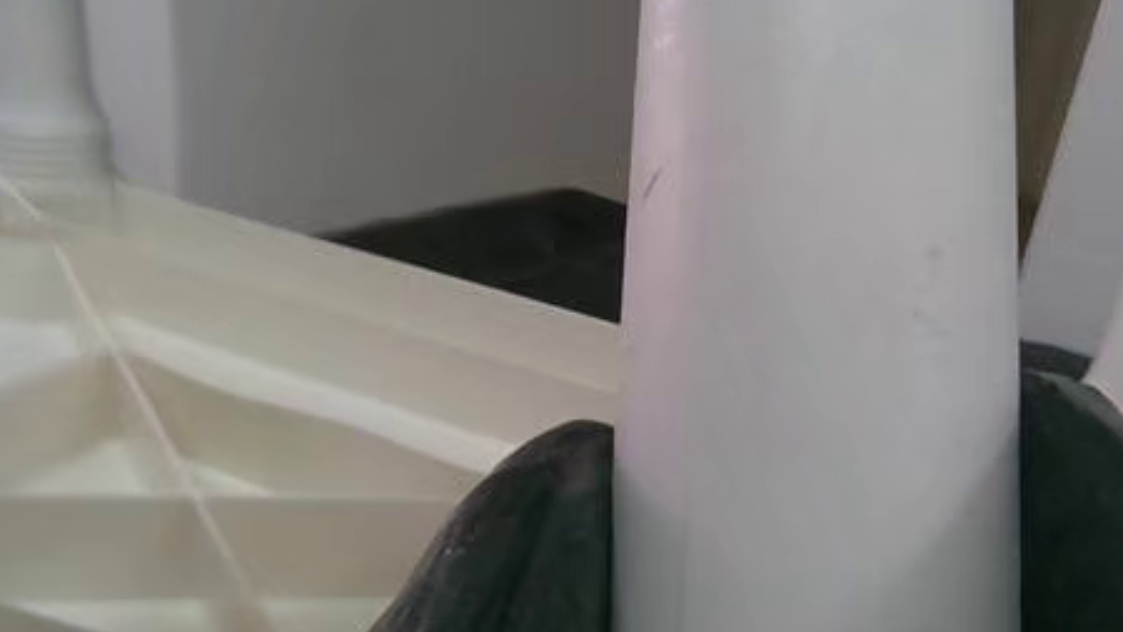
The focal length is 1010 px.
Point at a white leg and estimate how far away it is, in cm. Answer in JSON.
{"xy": [817, 625], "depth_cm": 7.5}
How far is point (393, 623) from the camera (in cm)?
6.8
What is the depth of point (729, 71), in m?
0.08
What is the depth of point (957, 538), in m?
0.08
